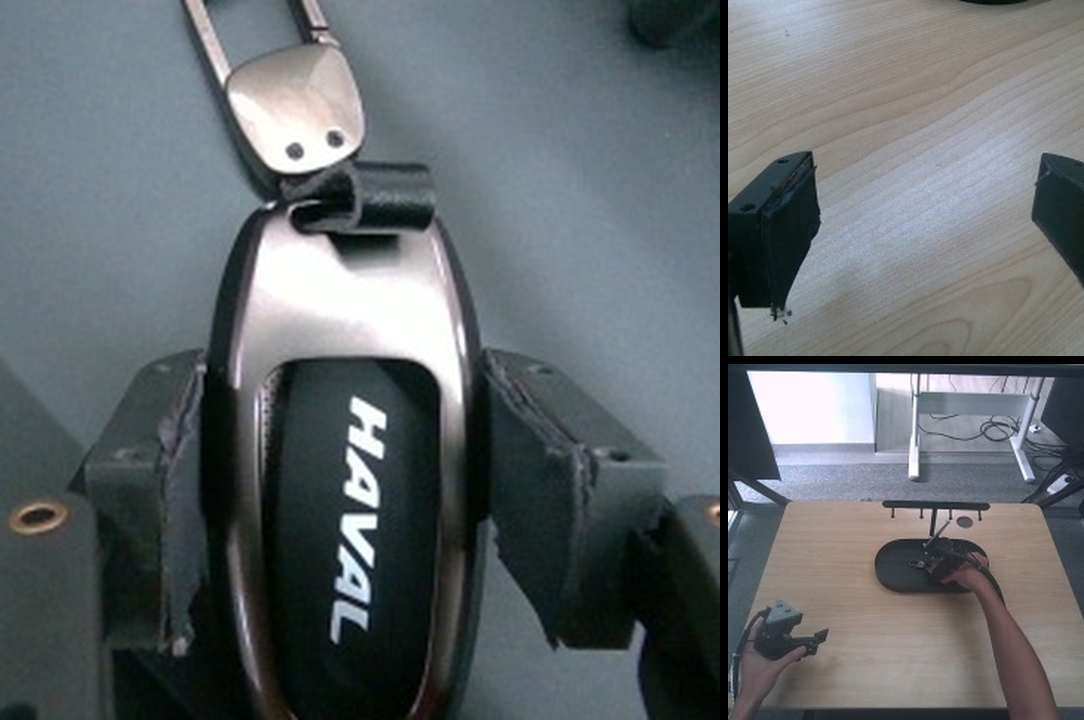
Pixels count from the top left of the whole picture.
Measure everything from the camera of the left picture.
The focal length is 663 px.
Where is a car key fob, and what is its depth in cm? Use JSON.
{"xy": [344, 502], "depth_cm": 8.8}
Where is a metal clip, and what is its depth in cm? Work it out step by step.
Location: (296, 104)
Edges: (225, 96), (337, 49)
Size in the image = √((337 − 225)² + (96 − 49)²) = 121 px
True size ≈ 2.0 cm
Distance from the camera = focal length × true size / size in the image = 663 × 2.0 / 121 = 11.0 cm
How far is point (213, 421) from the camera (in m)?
0.091
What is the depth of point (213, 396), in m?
0.092
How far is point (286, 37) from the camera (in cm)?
11.5
